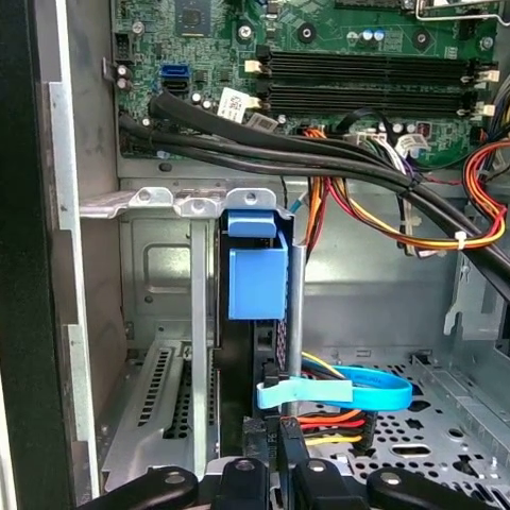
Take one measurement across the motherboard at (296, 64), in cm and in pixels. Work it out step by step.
Real size ~ 23.6 cm
Endpoints: (114, 39), (487, 91)
Size in pixels = sqrt((487 - 114)**2 + (91 - 39)**2) = 377 px
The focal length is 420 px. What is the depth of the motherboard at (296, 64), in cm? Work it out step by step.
Distance from the camera = focal length * real size / size in pixels = 420 * 23.6 / 377 = 26.3 cm
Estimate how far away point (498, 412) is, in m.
0.26
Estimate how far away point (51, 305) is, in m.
0.13
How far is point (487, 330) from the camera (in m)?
0.27
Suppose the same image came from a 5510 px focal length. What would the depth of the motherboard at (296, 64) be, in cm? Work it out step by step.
Distance from the camera = focal length * real size / size in pixels = 5510 * 23.6 / 377 = 344.9 cm
